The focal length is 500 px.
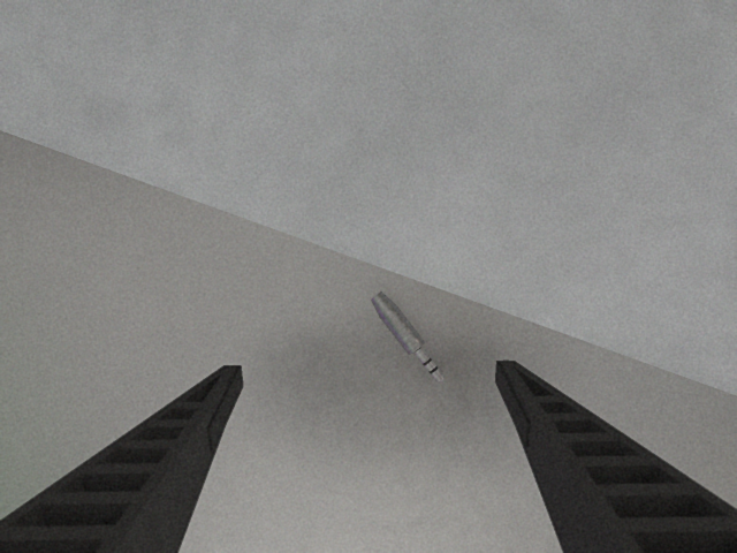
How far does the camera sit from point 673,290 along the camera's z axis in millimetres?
175

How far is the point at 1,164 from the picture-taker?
19.6 cm

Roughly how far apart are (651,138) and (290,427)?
0.544ft

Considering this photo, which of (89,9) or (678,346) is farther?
(89,9)

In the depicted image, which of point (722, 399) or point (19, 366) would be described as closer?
point (722, 399)

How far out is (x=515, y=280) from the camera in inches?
7.05

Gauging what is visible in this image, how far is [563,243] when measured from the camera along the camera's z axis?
0.178m

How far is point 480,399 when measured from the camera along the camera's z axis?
0.583 feet

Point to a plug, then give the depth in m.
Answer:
[404,332], 0.173 m

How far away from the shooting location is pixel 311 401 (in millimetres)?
182

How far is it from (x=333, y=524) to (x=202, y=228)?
11.9cm

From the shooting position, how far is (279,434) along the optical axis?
18.3 cm

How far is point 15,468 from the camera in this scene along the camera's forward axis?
190 mm

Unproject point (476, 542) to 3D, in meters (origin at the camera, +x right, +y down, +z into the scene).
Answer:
(0.038, 0.093, 0.176)

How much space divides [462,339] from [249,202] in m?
0.094

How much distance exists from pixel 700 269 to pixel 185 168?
190 mm

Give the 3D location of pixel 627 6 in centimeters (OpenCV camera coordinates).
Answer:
(9.3, -9.7, 18.0)
